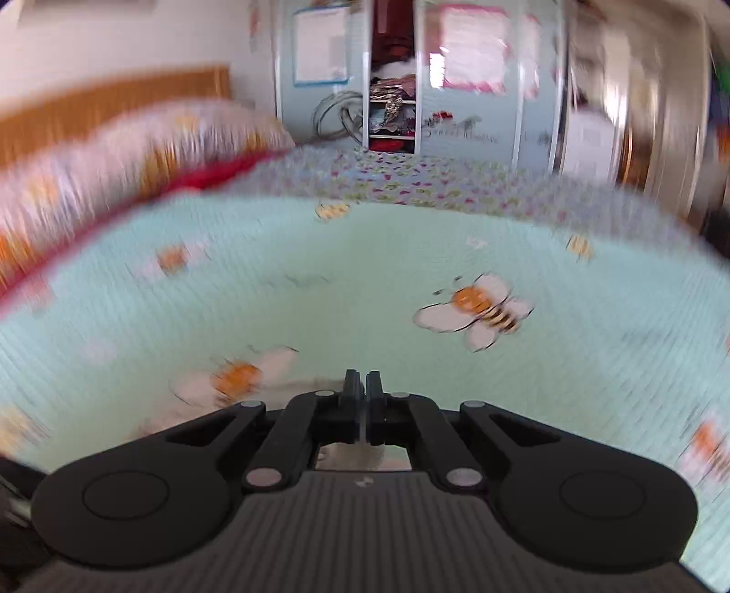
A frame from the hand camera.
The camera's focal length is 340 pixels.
**Question:** Compute the depth difference, the point at (622,190) minus the point at (302,187). A rough figure will do. Answer in a sentence.
**Answer:** The depth gap between the point at (302,187) and the farther point at (622,190) is 18 cm.

**Question:** Compute the depth difference, the point at (454,345) minus the point at (503,517). A rough figure will do. Answer in a sentence.
**Answer:** The depth gap between the point at (503,517) and the farther point at (454,345) is 36 cm.

**Question:** Compute the depth difference, the point at (284,122) minus the point at (324,210). A rough figure will do. Answer in a sentence.
**Answer:** The depth gap between the point at (324,210) and the farther point at (284,122) is 151 cm.

**Question:** What distance is the point at (250,146) from the camera at? A rough figure will do. Answer in a sentence.
**Answer:** The range from the camera to the point at (250,146) is 121 cm.

